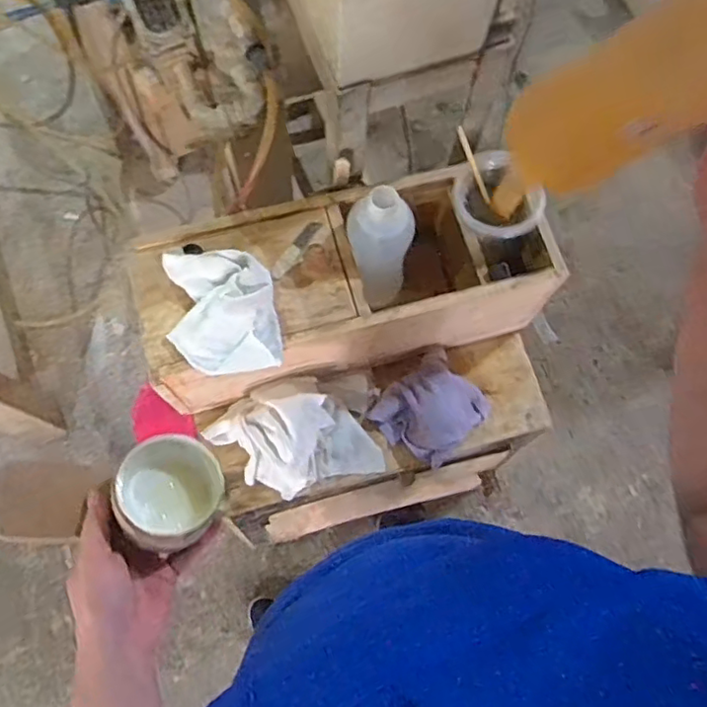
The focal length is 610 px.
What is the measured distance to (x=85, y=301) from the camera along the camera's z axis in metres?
1.542

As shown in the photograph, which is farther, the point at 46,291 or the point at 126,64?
the point at 46,291

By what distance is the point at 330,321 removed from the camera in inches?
29.12

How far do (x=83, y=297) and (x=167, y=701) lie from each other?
3.117ft

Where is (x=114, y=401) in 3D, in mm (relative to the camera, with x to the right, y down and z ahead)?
(-560, 112, 1425)

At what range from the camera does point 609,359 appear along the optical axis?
4.914 ft

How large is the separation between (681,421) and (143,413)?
2.502ft

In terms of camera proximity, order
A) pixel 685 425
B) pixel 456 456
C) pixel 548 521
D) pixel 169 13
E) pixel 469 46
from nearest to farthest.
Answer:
pixel 685 425 → pixel 469 46 → pixel 169 13 → pixel 456 456 → pixel 548 521

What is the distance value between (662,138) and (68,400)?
1459 mm

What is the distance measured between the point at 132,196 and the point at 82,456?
2.314 ft

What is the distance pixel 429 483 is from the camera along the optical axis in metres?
1.245

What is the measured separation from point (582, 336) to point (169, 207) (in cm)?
111.4

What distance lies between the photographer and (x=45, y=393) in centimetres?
147.2

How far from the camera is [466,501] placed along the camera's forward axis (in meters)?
1.394

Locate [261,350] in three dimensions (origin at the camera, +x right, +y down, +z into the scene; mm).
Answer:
(-107, -4, 703)

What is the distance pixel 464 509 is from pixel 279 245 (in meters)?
0.874

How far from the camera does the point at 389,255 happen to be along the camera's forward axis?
0.758 m

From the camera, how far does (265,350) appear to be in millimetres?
703

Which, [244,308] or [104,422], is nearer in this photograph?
[244,308]

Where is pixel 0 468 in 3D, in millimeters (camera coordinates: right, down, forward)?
(-804, 262, 1388)

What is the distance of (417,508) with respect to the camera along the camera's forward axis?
1335mm

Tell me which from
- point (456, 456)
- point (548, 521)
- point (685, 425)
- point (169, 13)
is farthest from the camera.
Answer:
point (548, 521)
